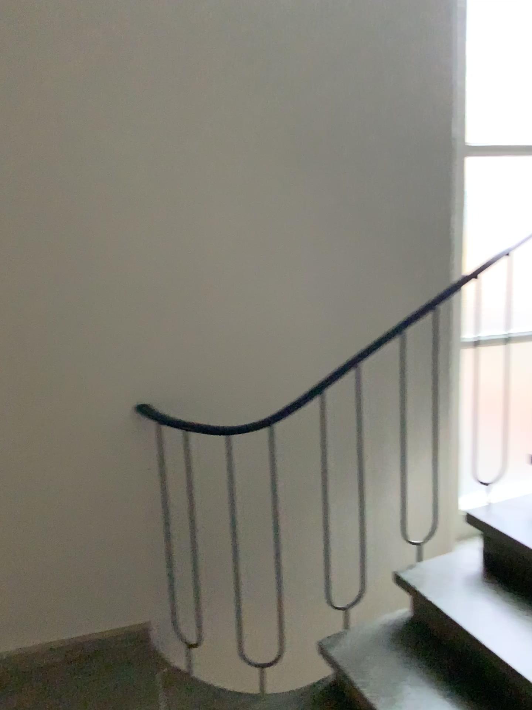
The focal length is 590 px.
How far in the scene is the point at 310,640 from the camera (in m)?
2.47

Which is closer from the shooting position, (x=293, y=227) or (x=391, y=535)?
(x=293, y=227)

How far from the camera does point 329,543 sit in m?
2.41

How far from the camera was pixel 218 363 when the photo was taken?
2160 mm

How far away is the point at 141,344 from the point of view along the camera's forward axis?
2.07 meters

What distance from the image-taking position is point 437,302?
2.35 metres

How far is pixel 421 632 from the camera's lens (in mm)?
1976

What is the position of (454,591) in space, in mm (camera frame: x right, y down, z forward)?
(626, 804, 1951)

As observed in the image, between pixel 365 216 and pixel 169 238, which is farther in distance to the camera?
pixel 365 216

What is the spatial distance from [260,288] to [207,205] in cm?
35

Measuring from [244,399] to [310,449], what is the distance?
0.35 m

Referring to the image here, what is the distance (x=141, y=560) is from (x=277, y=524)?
534 millimetres

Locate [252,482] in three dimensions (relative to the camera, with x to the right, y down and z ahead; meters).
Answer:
(-0.05, 0.52, 2.28)

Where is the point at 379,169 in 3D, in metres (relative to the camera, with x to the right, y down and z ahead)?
(0.43, -0.66, 2.20)

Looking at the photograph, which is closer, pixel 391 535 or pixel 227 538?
pixel 227 538

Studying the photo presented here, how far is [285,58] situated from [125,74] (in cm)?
55

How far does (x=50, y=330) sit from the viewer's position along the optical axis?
6.49ft

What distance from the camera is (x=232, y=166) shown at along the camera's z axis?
80.7 inches

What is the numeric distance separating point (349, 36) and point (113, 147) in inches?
36.2

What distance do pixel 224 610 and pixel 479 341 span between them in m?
1.43

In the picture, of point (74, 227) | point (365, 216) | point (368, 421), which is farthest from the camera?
point (368, 421)

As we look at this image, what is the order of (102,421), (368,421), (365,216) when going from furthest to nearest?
(368,421) → (365,216) → (102,421)

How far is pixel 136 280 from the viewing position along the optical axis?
203cm
